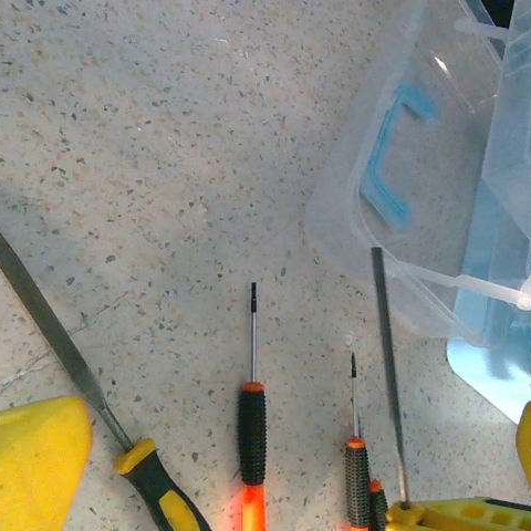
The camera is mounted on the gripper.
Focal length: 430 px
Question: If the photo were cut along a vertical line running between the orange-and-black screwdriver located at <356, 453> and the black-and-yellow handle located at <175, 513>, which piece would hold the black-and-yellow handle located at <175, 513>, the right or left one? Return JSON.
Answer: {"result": "left"}

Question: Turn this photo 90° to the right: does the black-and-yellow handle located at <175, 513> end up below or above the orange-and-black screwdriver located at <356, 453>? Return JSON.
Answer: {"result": "above"}

